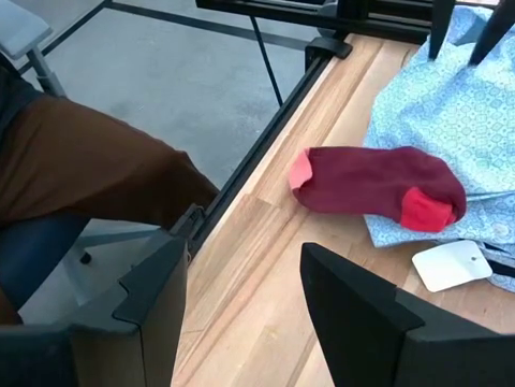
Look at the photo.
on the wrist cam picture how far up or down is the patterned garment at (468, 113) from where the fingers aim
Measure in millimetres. Up: 16 millimetres.
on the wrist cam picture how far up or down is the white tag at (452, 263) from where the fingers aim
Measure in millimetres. Down: 101 millimetres.
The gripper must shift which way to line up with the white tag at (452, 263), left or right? Right.
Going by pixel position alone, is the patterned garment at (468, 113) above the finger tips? Yes.
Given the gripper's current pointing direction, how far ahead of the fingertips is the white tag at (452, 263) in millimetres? 158 millimetres.
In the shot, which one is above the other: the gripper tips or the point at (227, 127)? The point at (227, 127).
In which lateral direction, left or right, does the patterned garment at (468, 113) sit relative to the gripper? Right.
